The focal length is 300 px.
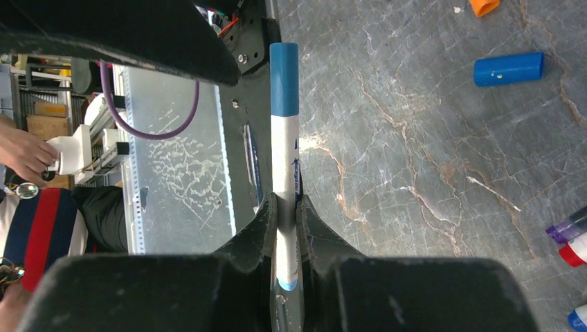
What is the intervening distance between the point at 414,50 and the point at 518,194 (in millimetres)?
116

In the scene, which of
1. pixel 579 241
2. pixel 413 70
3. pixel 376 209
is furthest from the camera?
pixel 376 209

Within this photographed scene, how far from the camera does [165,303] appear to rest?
3.1cm

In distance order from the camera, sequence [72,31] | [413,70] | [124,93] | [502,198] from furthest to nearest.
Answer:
[124,93], [413,70], [502,198], [72,31]

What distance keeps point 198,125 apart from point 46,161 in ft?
1.96

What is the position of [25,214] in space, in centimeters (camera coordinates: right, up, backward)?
(-71.5, -12.8, -79.5)

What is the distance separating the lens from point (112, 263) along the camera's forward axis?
0.110 ft

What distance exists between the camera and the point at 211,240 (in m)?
0.42

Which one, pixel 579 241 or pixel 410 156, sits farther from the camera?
pixel 410 156

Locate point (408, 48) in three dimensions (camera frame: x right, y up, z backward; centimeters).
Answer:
(8.5, 8.6, -21.6)

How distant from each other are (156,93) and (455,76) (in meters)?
0.50

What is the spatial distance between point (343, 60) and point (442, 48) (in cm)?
8.2

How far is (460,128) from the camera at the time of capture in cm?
19.3

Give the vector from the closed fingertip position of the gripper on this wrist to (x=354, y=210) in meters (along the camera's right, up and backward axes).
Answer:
(0.054, -0.020, -0.105)

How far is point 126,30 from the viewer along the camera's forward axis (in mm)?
105

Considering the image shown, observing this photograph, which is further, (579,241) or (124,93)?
(124,93)

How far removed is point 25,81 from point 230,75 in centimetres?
376.9

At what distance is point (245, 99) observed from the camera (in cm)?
35.1

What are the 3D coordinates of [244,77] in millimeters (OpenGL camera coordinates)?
(-56, 106, -352)

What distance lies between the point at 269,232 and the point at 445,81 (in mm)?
171

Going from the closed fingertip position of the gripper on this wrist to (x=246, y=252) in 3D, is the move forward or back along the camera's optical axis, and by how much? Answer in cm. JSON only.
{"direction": "back", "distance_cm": 7.2}

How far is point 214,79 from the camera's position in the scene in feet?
0.45

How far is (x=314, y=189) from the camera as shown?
28.5cm

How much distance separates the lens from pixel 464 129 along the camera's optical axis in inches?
7.56

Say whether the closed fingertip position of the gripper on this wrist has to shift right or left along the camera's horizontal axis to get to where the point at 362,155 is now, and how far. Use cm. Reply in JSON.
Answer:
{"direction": "right", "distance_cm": 6.0}

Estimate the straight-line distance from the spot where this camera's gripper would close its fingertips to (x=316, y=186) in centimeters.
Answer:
13.6
